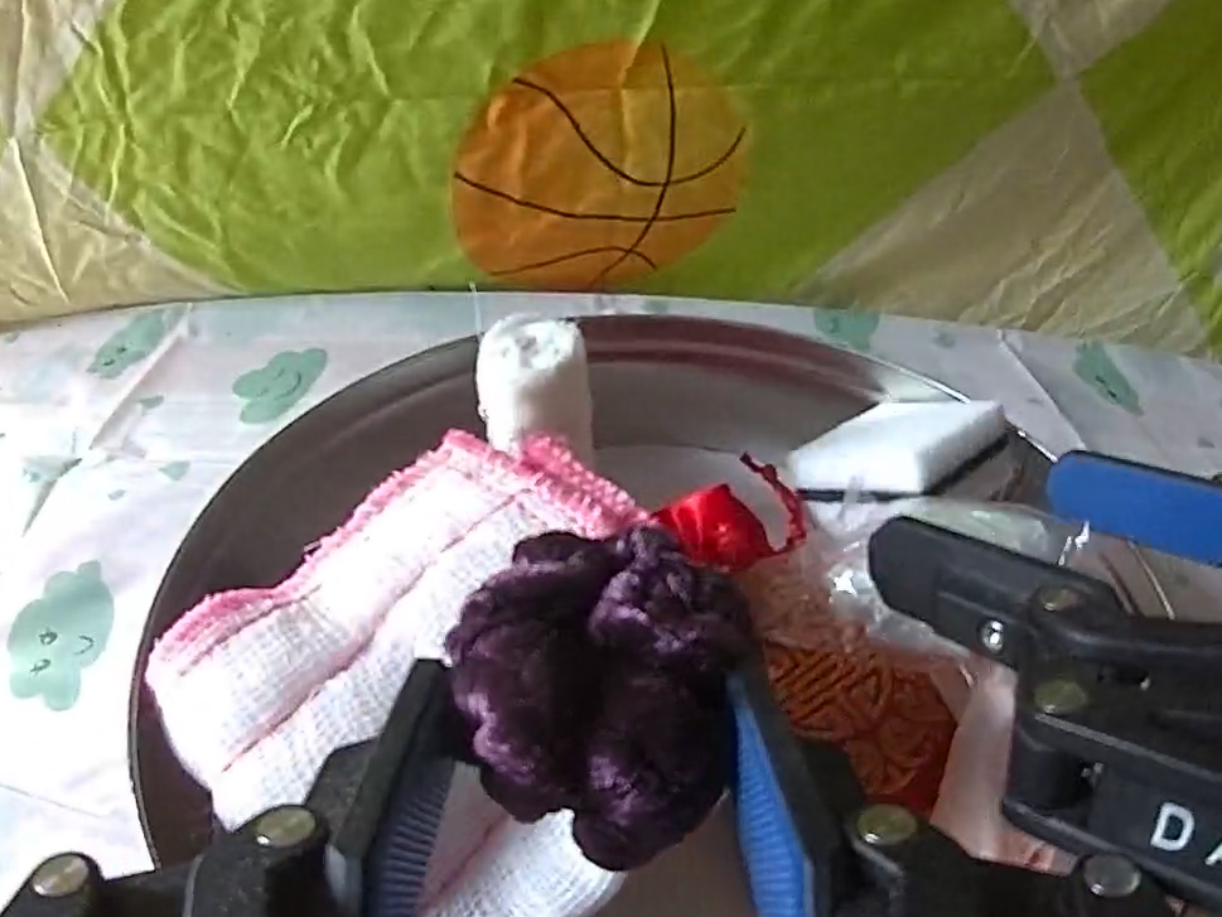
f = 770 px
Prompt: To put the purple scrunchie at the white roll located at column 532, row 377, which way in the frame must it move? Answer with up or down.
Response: up

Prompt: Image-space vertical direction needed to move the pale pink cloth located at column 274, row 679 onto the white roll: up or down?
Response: up

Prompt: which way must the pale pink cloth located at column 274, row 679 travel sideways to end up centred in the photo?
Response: right

